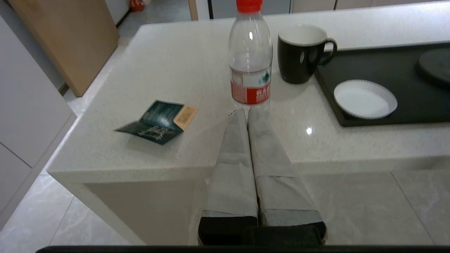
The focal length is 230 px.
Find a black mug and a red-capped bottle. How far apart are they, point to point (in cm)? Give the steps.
Black mug: pixel (300, 52), depth ≈ 42.3 cm
Red-capped bottle: pixel (250, 60), depth ≈ 30.6 cm
Gap in the image plane ≈ 11.6 cm
Depth gap = 42.3 - 30.6 = 11.7 cm
Total distance = √(gap in the image plane² + depth gap²) = √(11.6² + 11.7²) = 16.5 cm
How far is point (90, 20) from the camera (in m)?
2.265
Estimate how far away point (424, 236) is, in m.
1.016
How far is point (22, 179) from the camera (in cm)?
136.5
